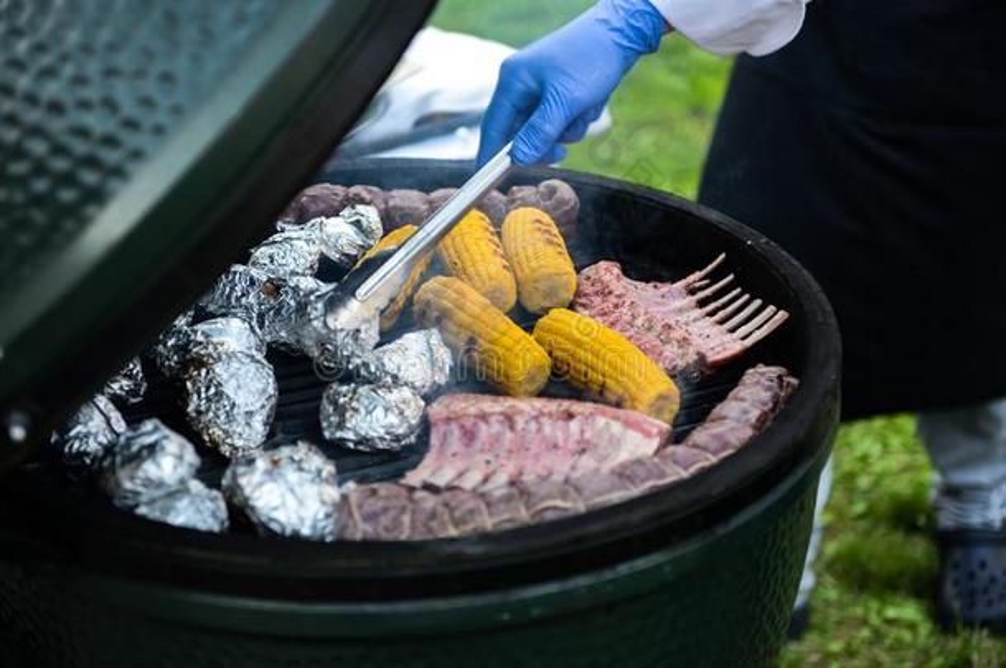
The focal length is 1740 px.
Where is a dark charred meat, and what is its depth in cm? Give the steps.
Position in the image: (569, 492)
Opposite edges: (342, 538), (794, 386)
Apparent span = sqrt((794 - 342)^2 + (538 - 386)^2) = 477 px
Actual span: about 36.3 cm
Depth = focal length * actual span / apparent span = 1740 * 36.3 / 477 = 132.4 cm
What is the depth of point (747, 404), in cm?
143.2
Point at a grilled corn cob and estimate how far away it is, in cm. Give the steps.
Position in the image: (606, 365)
Opposite edges: (538, 320), (676, 409)
Apparent span = sqrt((676 - 538)^2 + (409 - 320)^2) = 164 px
Actual span: about 14.2 cm
Depth = focal length * actual span / apparent span = 1740 * 14.2 / 164 = 150.7 cm
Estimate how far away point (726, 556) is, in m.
1.305
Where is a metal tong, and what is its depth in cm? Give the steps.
Position in the image: (411, 251)
Opposite edges: (330, 327), (510, 145)
Apparent span = sqrt((510 - 330)^2 + (327 - 145)^2) = 256 px
Actual span: about 22.1 cm
Depth = focal length * actual span / apparent span = 1740 * 22.1 / 256 = 150.2 cm
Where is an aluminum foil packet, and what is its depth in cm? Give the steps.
Position in the image: (287, 492)
Opposite edges: (226, 472), (337, 508)
Apparent span = sqrt((337 - 226)^2 + (508 - 472)^2) = 117 px
Actual span: about 8.8 cm
Depth = focal length * actual span / apparent span = 1740 * 8.8 / 117 = 130.9 cm
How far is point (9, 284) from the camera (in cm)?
117.3
